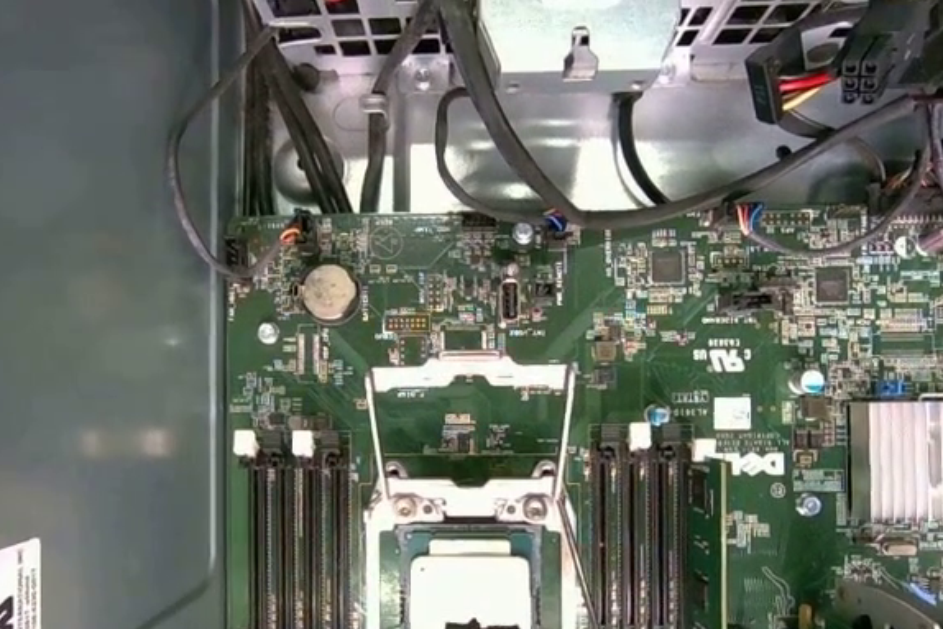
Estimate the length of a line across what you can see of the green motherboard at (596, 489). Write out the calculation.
Physical size ≈ 22.5 cm
Edges: (229, 489), (848, 489)
Size in the image = 848 - 229 = 619 px
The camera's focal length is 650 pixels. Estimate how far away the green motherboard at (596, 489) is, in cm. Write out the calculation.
Distance from the camera = focal length · physical size / size in the image = 650 · 22.5 / 619 = 23.6 cm
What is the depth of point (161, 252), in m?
0.199
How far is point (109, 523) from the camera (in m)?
0.169
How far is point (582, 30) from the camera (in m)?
0.156
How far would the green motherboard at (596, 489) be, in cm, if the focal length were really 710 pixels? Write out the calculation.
Distance from the camera = focal length · physical size / size in the image = 710 · 22.5 / 619 = 25.8 cm
